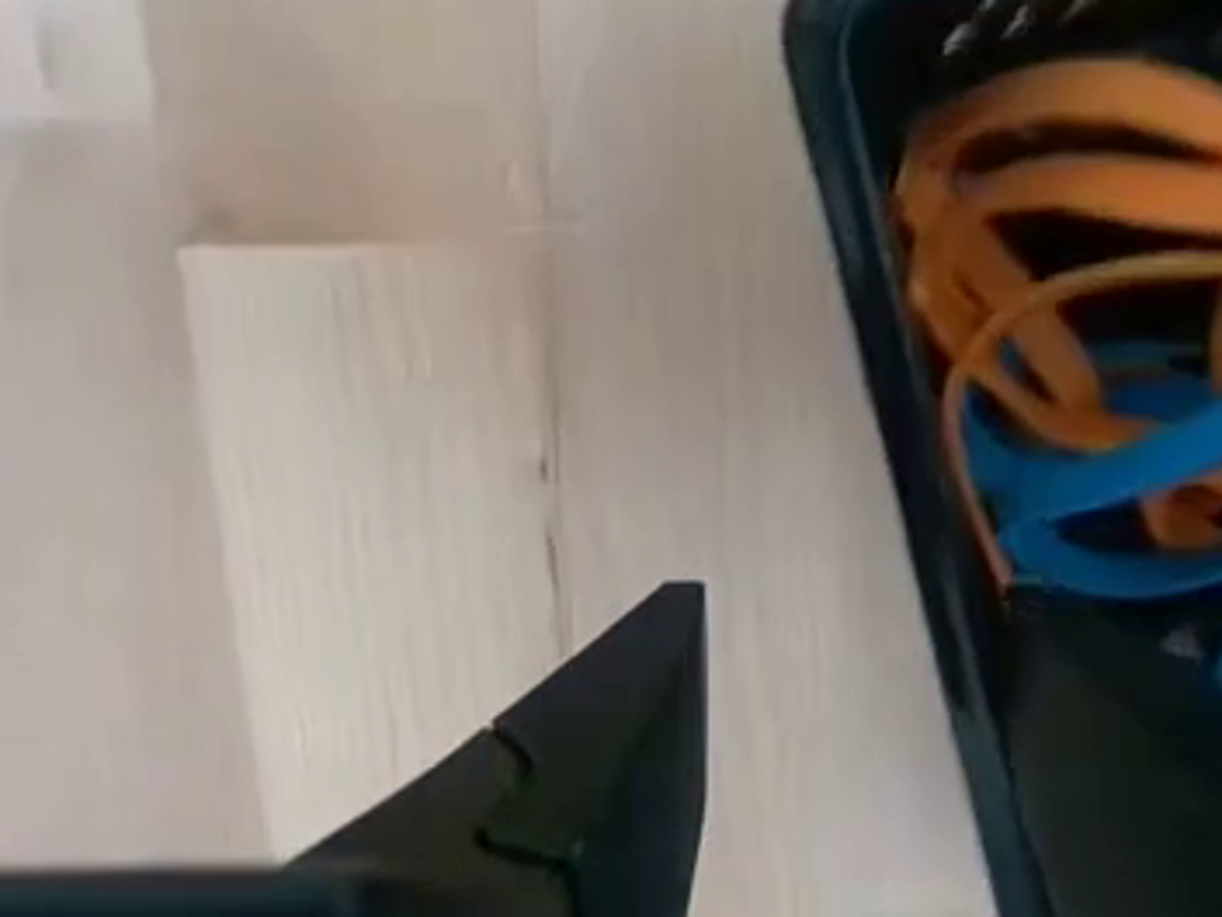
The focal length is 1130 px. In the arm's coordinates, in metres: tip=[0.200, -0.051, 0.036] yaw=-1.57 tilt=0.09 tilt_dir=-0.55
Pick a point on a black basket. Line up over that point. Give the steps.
Black basket: at (956, 26)
Where the gripper would land: (824, 478)
Gap right in the image: about 0.007 m
Gap up in the image: about 0.056 m
Image right, in the arm's axes = (cos(yaw), sin(yaw)) = (cos(-1.57), sin(-1.57)) = (0.001, -1.000)
Image up, in the arm's axes = (-sin(yaw), cos(yaw)) = (1.000, 0.001)
Move = gap right * image right + gap up * image up = 0.007 * (0.001, -1.000) + 0.056 * (1.000, 0.001) = (0.056, -0.007) m
Target = tip + move = (0.200, -0.051) + (0.056, -0.007) = (0.256, -0.058) m
Distance to move = sqrt(0.056^2 + (-0.007)^2) = 0.056 m
Lined up before moving (within 0.02 m)? 0.056 >= 0.02, so no
